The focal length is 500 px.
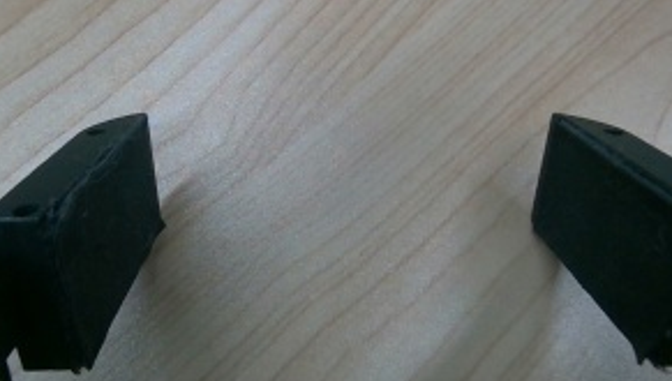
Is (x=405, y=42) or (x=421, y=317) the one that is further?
(x=405, y=42)

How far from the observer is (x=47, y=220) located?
0.060 m

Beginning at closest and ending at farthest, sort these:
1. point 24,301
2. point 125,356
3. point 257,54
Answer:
point 24,301 < point 125,356 < point 257,54

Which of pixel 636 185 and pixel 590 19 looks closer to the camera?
pixel 636 185

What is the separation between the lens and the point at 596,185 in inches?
3.17

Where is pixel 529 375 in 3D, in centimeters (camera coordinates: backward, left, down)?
(-9.6, -3.6, 3.4)

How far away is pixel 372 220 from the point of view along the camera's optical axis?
10.5 centimetres

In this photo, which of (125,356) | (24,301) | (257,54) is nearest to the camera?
(24,301)

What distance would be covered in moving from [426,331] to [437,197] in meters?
0.028

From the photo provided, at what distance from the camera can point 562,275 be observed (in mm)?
103

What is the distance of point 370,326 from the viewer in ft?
0.321

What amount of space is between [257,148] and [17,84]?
59mm

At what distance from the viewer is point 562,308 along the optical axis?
101mm

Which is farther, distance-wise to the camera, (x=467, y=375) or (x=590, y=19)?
(x=590, y=19)

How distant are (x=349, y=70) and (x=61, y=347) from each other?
8.1 cm

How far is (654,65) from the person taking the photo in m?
0.123

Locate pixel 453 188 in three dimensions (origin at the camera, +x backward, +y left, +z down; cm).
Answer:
(-10.9, -2.5, -0.1)

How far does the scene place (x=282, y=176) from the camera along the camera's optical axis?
0.108 m

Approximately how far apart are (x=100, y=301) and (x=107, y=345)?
0.026m

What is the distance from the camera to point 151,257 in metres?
0.101

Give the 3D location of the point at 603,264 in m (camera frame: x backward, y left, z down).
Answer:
(-0.081, -0.042, 0.012)

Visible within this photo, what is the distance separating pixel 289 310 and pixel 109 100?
0.206ft

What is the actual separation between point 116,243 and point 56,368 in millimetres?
19
